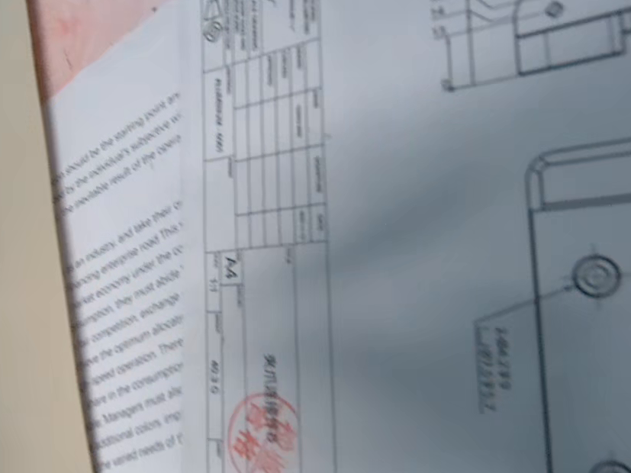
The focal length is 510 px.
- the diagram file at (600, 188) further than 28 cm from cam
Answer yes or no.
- no
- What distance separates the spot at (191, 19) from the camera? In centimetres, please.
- about 16.6 cm
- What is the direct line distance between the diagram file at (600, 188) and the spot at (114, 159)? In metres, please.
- about 0.139 m
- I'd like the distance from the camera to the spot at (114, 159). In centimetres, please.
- about 17.0 cm
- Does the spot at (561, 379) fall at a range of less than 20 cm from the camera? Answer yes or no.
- yes
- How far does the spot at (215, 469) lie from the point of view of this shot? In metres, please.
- about 0.143 m
